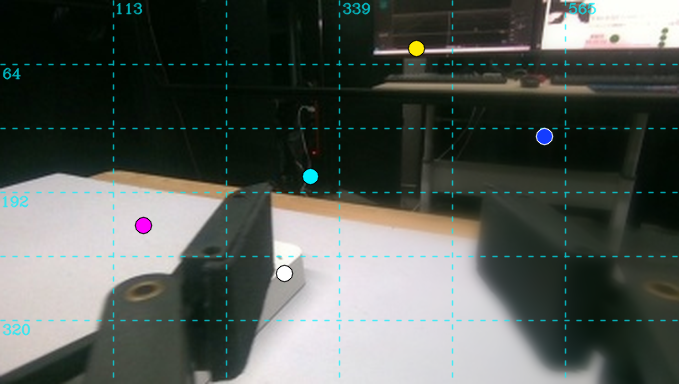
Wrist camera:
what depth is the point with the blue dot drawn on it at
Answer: 191.3cm
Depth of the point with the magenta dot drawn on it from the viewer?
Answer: 47.0cm
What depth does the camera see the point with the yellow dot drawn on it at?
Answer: 162.8cm
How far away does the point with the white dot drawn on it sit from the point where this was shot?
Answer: 31.9cm
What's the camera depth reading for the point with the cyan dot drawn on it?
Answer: 225.8cm
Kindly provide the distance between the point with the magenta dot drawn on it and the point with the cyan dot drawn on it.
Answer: 179.3cm
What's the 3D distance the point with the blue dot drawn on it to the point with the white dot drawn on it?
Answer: 192.5cm
